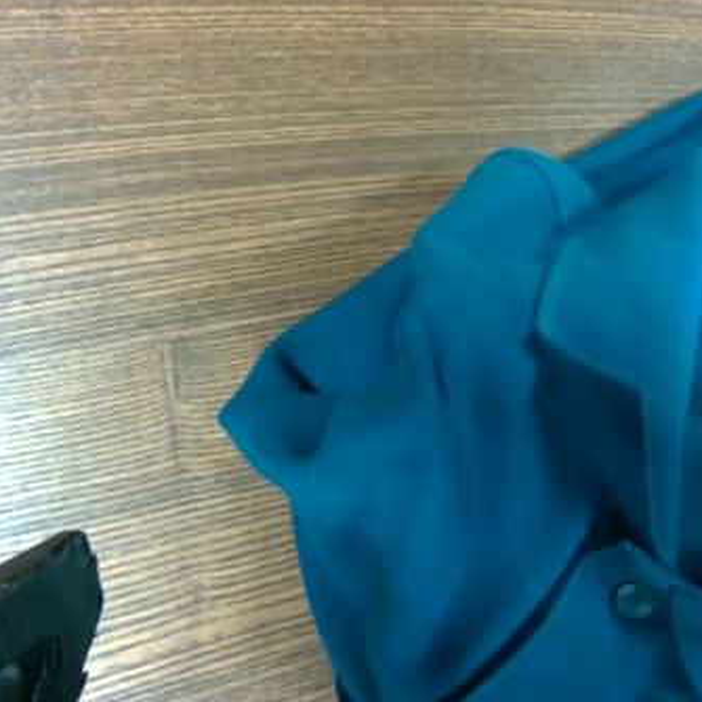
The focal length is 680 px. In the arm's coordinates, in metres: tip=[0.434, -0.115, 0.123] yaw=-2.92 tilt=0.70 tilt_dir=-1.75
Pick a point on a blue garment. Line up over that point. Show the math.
Blue garment: at (566, 494)
Where the gripper would land: (312, 502)
Error right in the image ≈ 0.079 m
Error up in the image ≈ 0.002 m
Image right, in the arm's axes = (cos(yaw), sin(yaw)) = (cos(-2.92), sin(-2.92)) = (-0.976, -0.220)
Image up, in the arm's axes = (-sin(yaw), cos(yaw)) = (0.220, -0.976)
Move = error right × image right + error up × image up = 0.079 × (-0.976, -0.220) + 0.002 × (0.220, -0.976) = (-0.077, -0.019) m
Goal = tip + move = (0.434, -0.115) + (-0.077, -0.019) = (0.357, -0.134) m
Distance to move = √((-0.077)² + (-0.019)²) = 0.079 m
Lined up before moving (within 0.02 m)? 0.079 ≥ 0.02, so no
